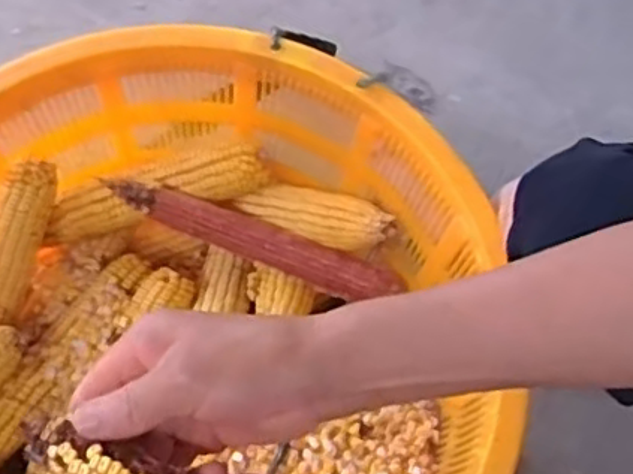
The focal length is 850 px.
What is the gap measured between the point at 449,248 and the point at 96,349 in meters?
0.28

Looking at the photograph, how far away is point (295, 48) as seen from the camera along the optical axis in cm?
64.5

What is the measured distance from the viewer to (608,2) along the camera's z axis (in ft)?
3.68

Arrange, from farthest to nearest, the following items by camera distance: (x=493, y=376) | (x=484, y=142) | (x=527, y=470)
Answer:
1. (x=484, y=142)
2. (x=527, y=470)
3. (x=493, y=376)

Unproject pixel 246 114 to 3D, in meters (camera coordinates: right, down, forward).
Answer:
(-0.059, -0.102, 0.704)

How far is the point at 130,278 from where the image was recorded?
0.70 meters

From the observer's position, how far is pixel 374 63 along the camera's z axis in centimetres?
104.5

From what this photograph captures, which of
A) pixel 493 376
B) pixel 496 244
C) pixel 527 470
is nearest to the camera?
pixel 493 376

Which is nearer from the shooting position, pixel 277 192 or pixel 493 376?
pixel 493 376

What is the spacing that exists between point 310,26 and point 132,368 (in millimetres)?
750

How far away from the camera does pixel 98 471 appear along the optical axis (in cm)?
36.0

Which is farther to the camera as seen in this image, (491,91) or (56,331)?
(491,91)

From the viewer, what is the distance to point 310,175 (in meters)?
0.74

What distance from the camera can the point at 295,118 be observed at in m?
0.69

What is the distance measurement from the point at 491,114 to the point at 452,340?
2.191ft

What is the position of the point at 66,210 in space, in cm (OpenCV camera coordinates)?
(-20.7, -2.2, 69.4)

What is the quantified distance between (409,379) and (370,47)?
2.393ft

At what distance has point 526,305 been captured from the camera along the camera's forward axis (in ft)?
1.24

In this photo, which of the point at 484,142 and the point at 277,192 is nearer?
the point at 277,192

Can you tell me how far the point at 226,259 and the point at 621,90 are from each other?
1.953ft

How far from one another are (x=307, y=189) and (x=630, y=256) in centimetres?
37.5

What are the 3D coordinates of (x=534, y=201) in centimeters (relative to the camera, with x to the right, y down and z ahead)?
(11.9, -2.0, 46.4)

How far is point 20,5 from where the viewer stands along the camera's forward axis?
1.05m
